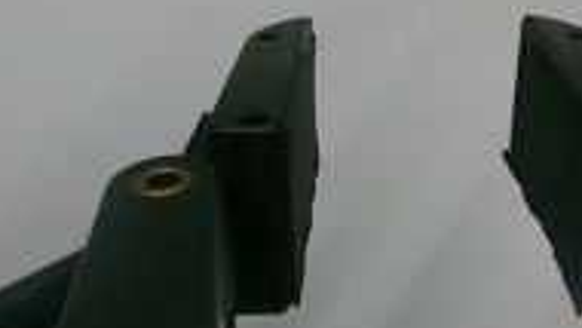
* **camera-to-pixel <163, 268> distance:** 6.7 cm
* **depth of pixel <228, 176>:** 8.3 cm
* **pixel <405, 142> range from camera:** 18.0 cm
* **straight-line distance pixel <163, 268> to pixel <405, 142>:** 12.1 cm
* **pixel <108, 194> vs pixel <78, 157> closest:** pixel <108, 194>
* **sensor-to-pixel <32, 194> distance:** 16.9 cm
* **pixel <286, 148> camera distance:** 8.3 cm
